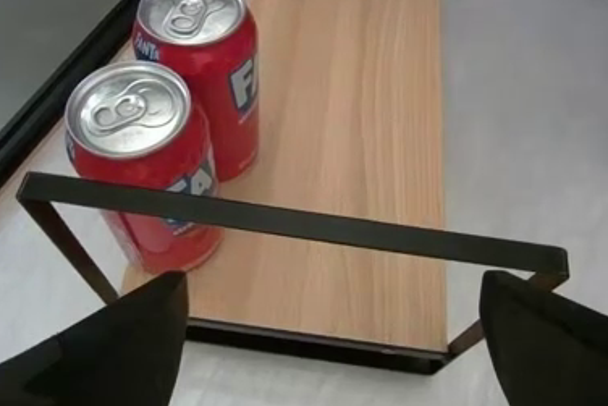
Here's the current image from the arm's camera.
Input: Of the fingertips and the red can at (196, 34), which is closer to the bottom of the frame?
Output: The fingertips are nearer the bottom of the frame than the red can at (196, 34).
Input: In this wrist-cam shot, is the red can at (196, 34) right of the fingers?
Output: no
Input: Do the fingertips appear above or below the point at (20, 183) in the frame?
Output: In the frame, the fingertips are below the point at (20, 183).
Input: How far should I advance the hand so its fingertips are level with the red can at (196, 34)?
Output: Around 6.4 inches to go.
